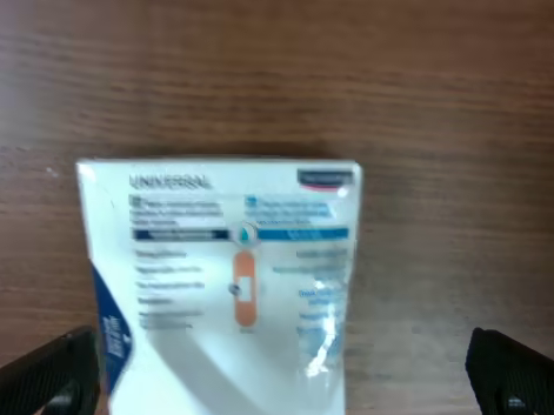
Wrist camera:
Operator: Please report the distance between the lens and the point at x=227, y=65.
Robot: About 0.139 m
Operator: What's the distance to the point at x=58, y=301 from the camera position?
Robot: About 0.154 m
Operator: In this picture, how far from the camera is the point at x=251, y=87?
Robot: About 0.141 m
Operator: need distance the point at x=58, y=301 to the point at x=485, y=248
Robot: About 0.177 m
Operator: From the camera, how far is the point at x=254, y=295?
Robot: About 0.115 m
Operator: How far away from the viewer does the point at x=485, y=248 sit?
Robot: About 0.160 m
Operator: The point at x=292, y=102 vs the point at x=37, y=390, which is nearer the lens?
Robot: The point at x=37, y=390
